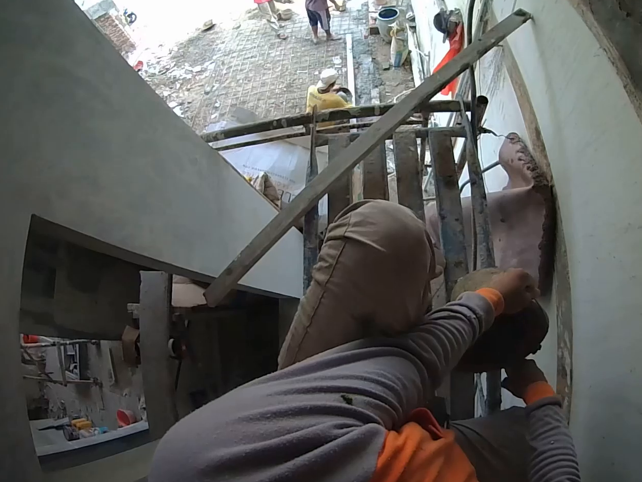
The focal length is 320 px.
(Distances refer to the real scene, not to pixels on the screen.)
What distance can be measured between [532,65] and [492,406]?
1.14 m

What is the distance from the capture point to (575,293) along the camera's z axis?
698mm

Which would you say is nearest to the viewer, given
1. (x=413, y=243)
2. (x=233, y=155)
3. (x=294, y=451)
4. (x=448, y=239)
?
(x=294, y=451)

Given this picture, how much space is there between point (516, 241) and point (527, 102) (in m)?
0.56

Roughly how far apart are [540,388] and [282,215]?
761 millimetres

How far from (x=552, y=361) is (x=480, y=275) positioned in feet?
2.02

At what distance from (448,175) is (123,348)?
6.349ft

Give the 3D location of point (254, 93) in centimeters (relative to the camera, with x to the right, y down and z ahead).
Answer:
(-99.8, -206.2, 406.8)

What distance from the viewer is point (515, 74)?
0.98 meters

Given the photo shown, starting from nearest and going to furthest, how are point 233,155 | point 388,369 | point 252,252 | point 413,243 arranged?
point 388,369
point 413,243
point 252,252
point 233,155

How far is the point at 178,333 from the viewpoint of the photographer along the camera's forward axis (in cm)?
163.9

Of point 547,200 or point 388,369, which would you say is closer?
point 388,369

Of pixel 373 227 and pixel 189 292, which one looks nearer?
pixel 373 227

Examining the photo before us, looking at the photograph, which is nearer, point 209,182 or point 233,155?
point 209,182

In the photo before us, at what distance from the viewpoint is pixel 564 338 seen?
2.521 ft

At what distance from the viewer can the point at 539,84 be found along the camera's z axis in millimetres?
793

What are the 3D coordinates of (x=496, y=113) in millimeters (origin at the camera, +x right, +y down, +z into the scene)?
(841, -623, 1268)

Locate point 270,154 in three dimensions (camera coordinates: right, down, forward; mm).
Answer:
(-335, -547, 1952)

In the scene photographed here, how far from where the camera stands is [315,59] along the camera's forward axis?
4.07 metres

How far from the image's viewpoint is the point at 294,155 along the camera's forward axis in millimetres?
1997

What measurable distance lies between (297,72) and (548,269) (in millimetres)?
4144

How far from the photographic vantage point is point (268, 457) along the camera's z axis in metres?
0.12

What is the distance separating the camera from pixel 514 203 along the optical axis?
97.3 centimetres
